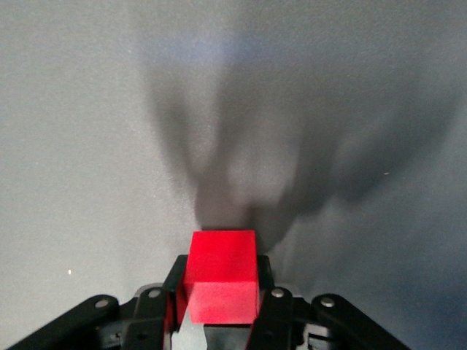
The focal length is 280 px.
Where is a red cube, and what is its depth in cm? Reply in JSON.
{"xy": [221, 284], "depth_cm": 12.9}
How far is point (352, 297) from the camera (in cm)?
19.1
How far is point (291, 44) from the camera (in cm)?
11.4
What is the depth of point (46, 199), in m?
0.165
